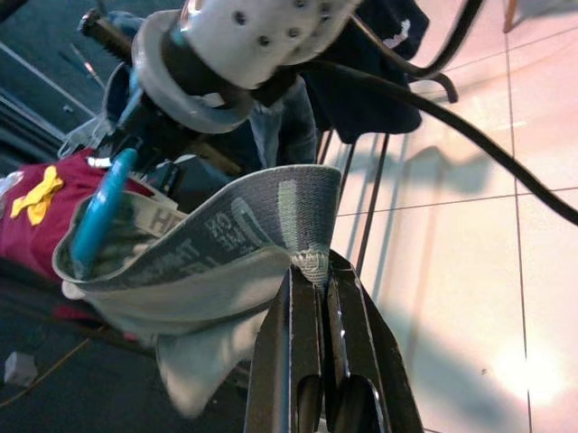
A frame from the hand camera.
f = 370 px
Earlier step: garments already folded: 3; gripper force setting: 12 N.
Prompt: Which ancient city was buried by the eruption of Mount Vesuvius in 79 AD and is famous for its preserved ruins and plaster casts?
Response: Pompeii.

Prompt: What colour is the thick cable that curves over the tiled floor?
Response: The cable is black.

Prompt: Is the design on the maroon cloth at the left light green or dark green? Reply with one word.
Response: Yellow.

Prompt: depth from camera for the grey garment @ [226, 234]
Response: 113 mm

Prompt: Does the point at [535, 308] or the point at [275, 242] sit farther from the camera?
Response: the point at [535, 308]

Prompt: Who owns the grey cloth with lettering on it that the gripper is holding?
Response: Can't tell from the photo.

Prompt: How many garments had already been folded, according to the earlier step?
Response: The earlier step recorded 3 garments already folded.

